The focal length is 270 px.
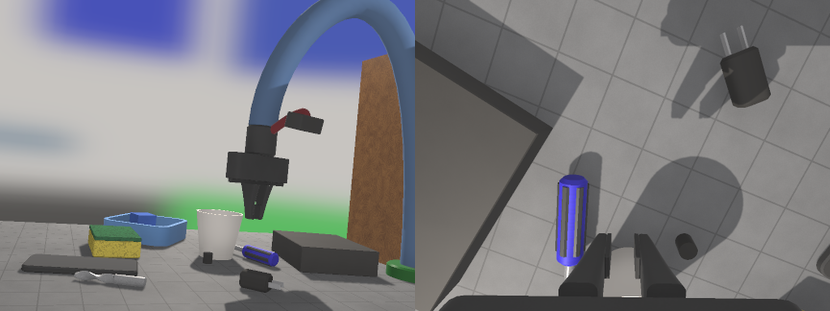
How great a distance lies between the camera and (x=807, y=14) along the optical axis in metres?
0.199

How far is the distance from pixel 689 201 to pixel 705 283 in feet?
0.262

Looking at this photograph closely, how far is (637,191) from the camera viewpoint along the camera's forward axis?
0.225 m

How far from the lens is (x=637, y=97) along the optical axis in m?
0.210

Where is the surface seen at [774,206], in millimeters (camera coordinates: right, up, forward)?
(129, -44, 228)

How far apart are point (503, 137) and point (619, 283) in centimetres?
12.1

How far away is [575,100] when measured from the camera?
0.689 ft

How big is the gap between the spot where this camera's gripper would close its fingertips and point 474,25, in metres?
0.188

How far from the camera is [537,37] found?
0.201 meters

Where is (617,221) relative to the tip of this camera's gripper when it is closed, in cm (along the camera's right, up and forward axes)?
(-0.5, -0.7, 7.8)

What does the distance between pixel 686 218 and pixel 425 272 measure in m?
0.202

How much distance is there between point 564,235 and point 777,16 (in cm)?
22.9

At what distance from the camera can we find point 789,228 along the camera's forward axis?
0.232 meters

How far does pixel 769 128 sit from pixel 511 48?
21.0 cm

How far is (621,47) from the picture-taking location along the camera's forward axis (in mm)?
203

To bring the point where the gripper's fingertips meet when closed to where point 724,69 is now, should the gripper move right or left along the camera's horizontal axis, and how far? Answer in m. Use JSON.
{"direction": "right", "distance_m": 0.074}

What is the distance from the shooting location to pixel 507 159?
0.177m

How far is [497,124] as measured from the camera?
17.3 centimetres

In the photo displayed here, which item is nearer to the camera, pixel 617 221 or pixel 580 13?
pixel 580 13

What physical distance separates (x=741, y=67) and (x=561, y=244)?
7.25 inches

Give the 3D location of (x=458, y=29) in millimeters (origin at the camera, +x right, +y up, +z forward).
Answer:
(-122, 94, 199)

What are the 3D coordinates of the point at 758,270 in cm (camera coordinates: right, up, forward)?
(12.1, -10.2, 24.0)
